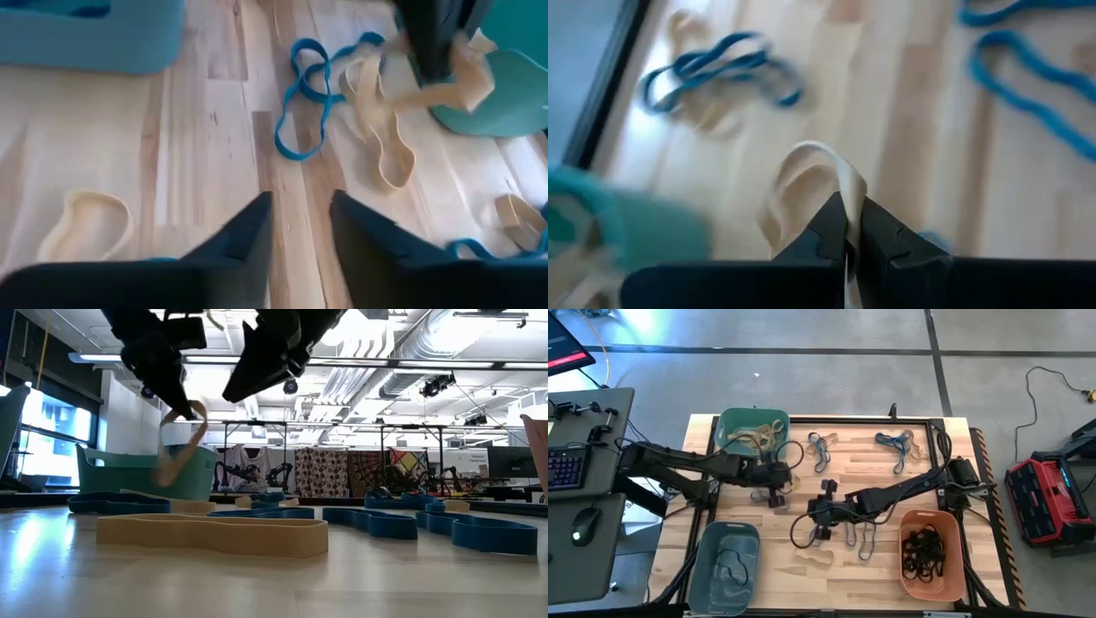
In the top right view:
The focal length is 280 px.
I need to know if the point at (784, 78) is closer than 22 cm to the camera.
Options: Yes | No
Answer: No
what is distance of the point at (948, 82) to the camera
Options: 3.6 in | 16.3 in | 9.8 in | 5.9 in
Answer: 9.8 in
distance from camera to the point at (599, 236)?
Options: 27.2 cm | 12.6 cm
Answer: 27.2 cm
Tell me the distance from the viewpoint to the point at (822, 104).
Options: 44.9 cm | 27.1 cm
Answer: 27.1 cm
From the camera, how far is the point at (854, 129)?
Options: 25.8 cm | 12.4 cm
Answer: 25.8 cm
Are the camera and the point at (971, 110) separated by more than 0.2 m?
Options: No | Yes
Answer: Yes
